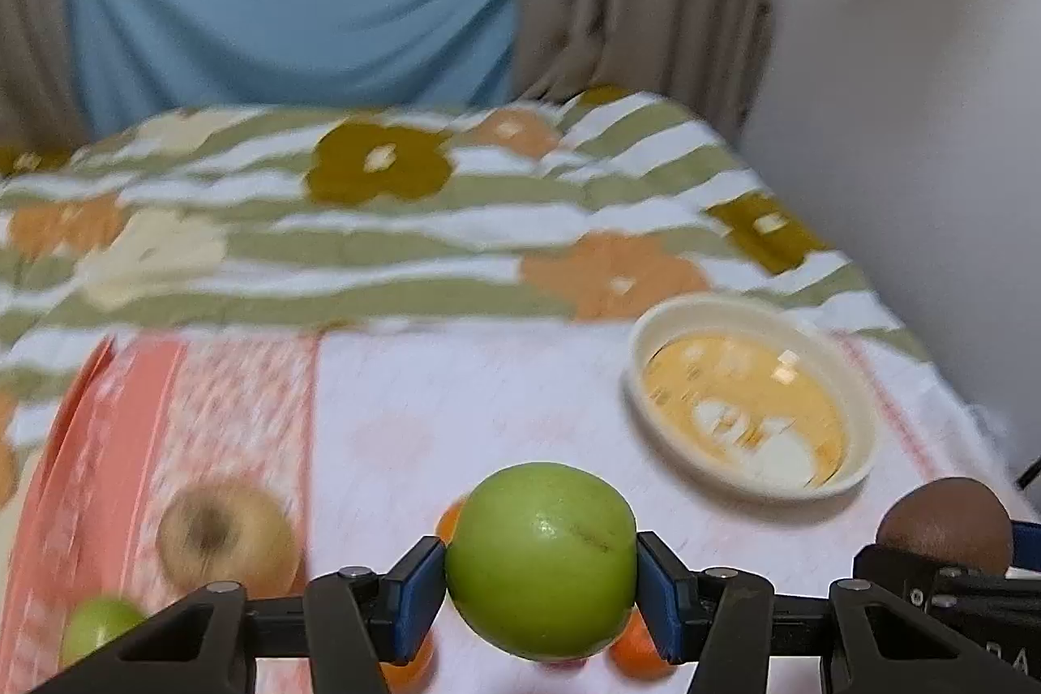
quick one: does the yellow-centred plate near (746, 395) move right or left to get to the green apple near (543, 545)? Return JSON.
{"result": "left"}
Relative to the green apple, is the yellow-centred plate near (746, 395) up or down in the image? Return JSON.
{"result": "up"}
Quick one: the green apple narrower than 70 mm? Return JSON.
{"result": true}
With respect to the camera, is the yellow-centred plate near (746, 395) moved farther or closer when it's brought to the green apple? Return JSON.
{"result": "closer"}
